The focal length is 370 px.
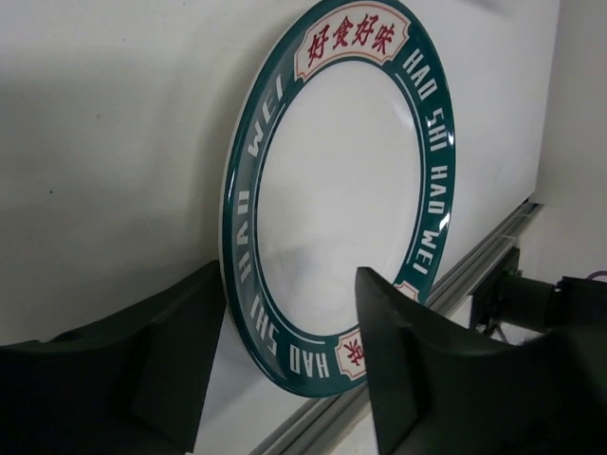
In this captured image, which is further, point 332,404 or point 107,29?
point 332,404

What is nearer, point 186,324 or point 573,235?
point 186,324

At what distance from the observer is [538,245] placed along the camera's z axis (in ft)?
2.181

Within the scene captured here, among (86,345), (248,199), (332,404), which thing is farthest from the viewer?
(332,404)

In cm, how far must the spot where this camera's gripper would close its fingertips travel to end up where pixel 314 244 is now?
3.7

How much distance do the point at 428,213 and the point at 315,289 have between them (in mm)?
118

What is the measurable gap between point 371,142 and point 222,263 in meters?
0.119

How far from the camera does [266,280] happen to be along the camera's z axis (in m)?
0.161

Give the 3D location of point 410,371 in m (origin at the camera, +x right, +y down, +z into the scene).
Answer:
(0.020, 0.027, 0.070)

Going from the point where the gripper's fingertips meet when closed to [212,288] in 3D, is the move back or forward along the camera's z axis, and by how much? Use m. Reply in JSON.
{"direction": "back", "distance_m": 0.019}

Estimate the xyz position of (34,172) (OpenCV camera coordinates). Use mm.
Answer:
(-72, -16, 99)

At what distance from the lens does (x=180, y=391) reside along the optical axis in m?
0.098

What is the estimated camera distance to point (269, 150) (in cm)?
15.0

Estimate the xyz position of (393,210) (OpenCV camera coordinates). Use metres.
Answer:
(0.057, -0.013, 0.236)

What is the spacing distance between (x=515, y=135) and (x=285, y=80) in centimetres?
42.2

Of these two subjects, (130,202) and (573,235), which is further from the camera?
(573,235)

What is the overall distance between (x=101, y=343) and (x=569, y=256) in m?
0.796

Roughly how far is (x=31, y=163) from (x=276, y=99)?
0.082m

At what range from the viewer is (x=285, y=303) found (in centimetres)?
17.3

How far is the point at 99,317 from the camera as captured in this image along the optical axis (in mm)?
118

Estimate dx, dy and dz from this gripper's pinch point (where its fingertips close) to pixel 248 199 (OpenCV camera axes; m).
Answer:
(-0.015, -0.028, -0.010)

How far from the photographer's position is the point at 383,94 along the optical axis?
0.205 meters

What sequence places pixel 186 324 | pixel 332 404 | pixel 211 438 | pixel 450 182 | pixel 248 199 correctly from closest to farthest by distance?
1. pixel 186 324
2. pixel 248 199
3. pixel 211 438
4. pixel 332 404
5. pixel 450 182

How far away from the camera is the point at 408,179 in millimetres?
243

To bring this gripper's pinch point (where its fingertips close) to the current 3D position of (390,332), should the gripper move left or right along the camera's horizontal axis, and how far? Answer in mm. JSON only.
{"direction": "right", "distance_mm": 26}

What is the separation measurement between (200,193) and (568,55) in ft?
2.273

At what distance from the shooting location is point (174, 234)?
13.3 cm
